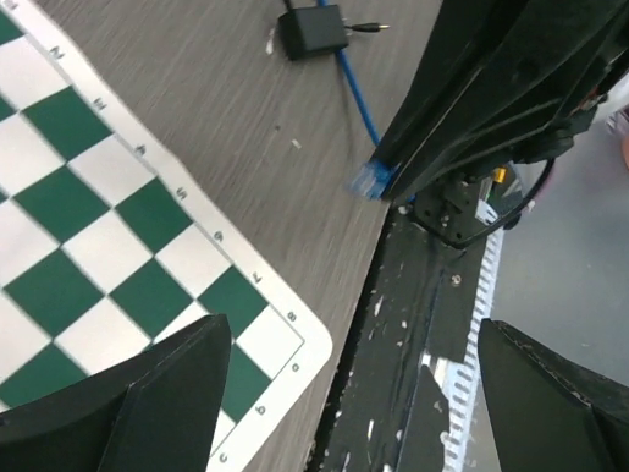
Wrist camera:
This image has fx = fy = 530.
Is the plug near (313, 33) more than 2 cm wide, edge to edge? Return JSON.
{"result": true}

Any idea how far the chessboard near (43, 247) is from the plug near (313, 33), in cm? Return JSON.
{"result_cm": 26.1}

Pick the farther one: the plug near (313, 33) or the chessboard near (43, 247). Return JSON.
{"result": "plug"}

